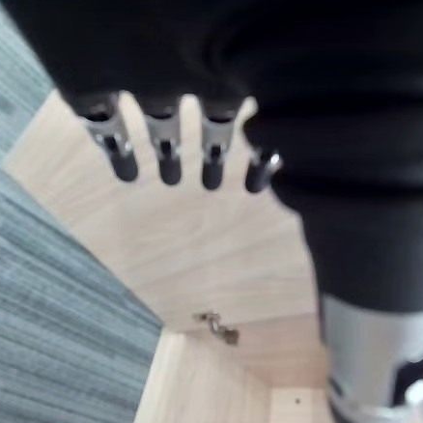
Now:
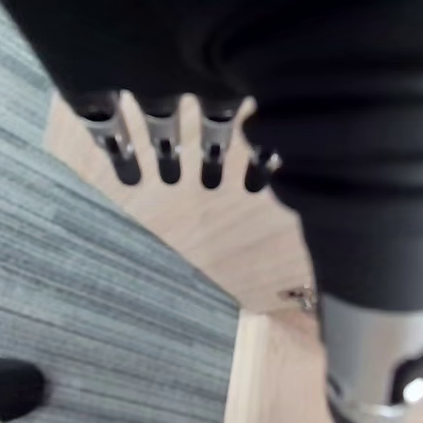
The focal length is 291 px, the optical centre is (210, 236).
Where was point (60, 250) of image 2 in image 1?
[0, 260]
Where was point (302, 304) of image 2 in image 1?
[211, 327]
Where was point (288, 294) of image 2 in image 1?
[201, 317]
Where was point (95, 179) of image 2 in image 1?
[46, 202]
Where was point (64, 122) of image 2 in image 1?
[28, 154]
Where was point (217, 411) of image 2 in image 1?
[128, 418]
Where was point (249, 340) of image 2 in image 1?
[165, 355]
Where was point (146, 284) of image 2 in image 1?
[78, 298]
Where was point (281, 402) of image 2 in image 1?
[185, 410]
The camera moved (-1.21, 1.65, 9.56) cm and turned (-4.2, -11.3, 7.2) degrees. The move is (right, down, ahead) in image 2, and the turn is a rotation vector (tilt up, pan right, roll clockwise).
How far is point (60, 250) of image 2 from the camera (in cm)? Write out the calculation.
In image 1: (0, 260)
Lens distortion: small
Corrected for the turn = (0, 260) rotated by (4.2, 11.3, -7.2) degrees = (81, 257)
Disparity in x = 81 − 60 = 21 px
Pixels from centre = 81 − 210 = -129 px
Depth = (focal length × move right − pixels from centre × move ahead) / disparity = (291 × (-1.21) − (-129) × 9.56) / 21 = (-352.11 − (-1233.24)) / 21 = 881.13 / 21 = 42.0 cm
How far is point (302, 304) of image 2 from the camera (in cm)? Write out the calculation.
In image 1: (211, 327)
Lens distortion: small
Corrected for the turn = (211, 327) rotated by (4.2, 11.3, -7.2) degrees = (279, 301)
Disparity in x = 279 − 302 = -23 px
Pixels from centre = 279 − 210 = 69 px
Depth = (focal length × move right − pixels from centre × move ahead) / disparity = (291 × (-1.21) − 69 × 9.56) / (-23) = (-352.11 − 659.64) / (-23) = -1011.75 / (-23) = 44.0 cm
